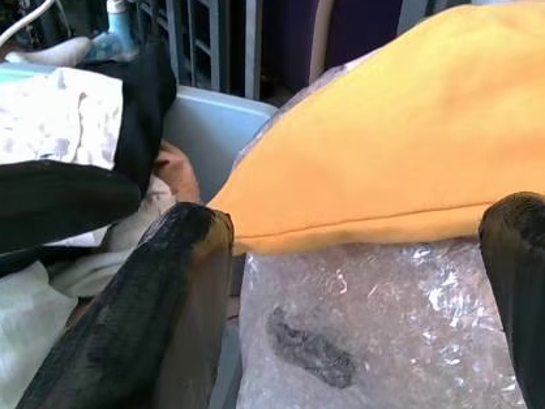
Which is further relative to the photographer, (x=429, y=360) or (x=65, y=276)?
(x=65, y=276)

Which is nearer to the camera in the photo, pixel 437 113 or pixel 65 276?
pixel 437 113

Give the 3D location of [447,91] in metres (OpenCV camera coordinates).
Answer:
(0.058, -0.038, 0.169)

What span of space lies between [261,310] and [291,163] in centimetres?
7.3

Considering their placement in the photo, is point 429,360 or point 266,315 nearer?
point 429,360

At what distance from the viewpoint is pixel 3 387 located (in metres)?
0.366

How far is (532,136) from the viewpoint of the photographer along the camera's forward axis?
144 millimetres

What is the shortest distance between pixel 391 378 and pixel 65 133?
441mm

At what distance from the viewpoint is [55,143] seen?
508 mm

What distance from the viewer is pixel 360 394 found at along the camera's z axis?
18.5cm

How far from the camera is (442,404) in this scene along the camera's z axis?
0.154 metres

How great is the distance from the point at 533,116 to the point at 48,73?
586 mm

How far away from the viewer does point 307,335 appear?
0.209 m

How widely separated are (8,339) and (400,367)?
296 millimetres

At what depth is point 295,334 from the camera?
8.48 inches

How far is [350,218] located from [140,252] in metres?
0.098

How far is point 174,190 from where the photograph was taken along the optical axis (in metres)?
0.530

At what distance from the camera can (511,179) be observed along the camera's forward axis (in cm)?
14.1

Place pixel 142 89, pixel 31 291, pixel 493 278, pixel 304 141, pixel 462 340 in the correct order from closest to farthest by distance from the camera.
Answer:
pixel 493 278 < pixel 462 340 < pixel 304 141 < pixel 31 291 < pixel 142 89

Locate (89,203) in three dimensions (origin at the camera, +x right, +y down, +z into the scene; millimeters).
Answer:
(-76, -1, 229)

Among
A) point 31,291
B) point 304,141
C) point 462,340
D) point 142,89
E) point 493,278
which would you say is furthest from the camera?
point 142,89

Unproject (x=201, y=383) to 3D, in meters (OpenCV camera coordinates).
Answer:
(-0.010, 0.026, 0.079)

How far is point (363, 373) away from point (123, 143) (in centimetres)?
39.8
